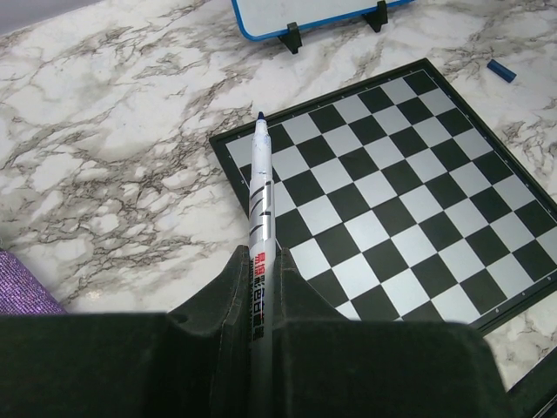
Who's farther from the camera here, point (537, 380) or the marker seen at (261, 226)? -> Point (537, 380)
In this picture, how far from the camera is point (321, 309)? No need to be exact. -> 79 mm
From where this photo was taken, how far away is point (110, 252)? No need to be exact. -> 356 mm
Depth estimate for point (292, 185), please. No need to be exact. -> 372 mm
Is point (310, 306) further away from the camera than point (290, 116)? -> No
